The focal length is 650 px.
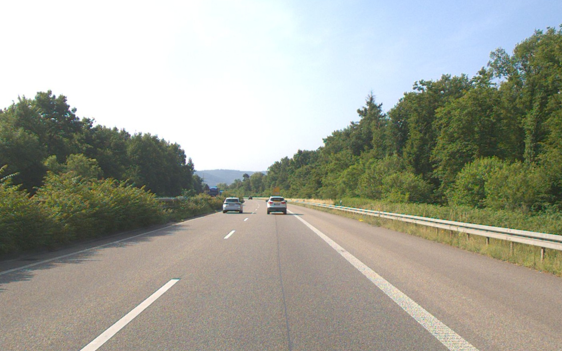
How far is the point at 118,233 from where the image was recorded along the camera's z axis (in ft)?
85.0

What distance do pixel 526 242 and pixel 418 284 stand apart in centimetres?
577

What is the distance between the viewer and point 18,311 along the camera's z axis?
8.71m

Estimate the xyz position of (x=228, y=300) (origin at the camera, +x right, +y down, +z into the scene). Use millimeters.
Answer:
(-794, 1798, 9668)

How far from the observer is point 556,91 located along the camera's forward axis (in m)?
63.0

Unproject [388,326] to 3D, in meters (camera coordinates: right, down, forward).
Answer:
(1.30, 1.74, 7.78)

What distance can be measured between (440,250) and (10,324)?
44.5ft

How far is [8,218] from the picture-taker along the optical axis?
1545 cm

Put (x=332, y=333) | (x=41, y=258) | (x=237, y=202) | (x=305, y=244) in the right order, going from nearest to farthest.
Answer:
1. (x=332, y=333)
2. (x=41, y=258)
3. (x=305, y=244)
4. (x=237, y=202)

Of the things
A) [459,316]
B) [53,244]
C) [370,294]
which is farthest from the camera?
[53,244]

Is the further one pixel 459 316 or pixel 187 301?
pixel 187 301

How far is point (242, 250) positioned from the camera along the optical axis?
1852 cm

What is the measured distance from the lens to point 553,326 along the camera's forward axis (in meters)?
7.80

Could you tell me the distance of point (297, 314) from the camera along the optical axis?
844 centimetres

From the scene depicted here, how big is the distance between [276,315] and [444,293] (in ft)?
11.0

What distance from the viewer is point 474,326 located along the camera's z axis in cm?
778

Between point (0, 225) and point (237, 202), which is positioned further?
point (237, 202)

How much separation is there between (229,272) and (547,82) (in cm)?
5695

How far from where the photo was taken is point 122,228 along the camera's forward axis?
88.1 feet

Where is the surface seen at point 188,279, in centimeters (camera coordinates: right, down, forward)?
(-172, 186, 1203)

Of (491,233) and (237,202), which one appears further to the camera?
(237,202)

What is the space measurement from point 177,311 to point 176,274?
418cm

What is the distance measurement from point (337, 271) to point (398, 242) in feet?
31.8
